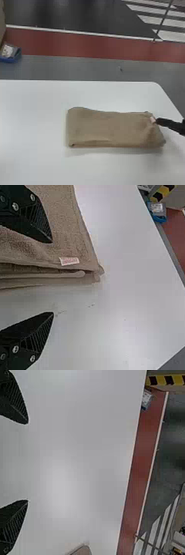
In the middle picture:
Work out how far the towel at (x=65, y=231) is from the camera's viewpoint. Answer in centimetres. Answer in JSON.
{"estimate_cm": 28.6}

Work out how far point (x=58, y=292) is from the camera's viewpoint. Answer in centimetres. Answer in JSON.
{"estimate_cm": 24.7}

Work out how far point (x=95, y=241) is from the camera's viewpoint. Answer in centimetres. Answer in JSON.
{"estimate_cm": 31.7}

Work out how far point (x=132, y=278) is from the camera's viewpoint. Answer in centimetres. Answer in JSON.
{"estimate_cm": 32.6}

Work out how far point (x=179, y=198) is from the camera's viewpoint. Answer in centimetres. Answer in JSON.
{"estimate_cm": 219.8}

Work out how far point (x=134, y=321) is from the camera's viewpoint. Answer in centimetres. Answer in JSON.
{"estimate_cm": 28.7}

